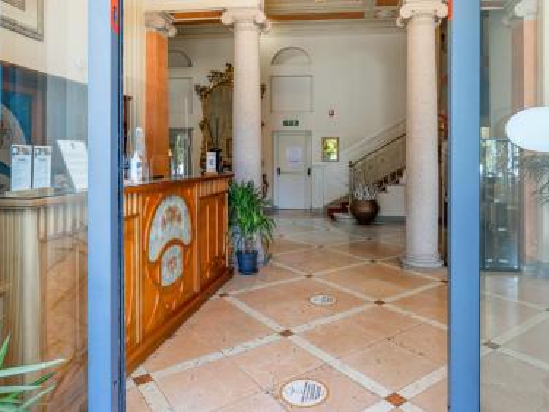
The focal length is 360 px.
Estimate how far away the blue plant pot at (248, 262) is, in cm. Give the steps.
Edge pixels: (247, 250), (247, 274)
Real size ~ 28.7 cm
Size in pixels = 274 - 250 = 24 px
Distance from the camera = focal length * real size / size in pixels = 360 * 28.7 / 24 = 430.5 cm
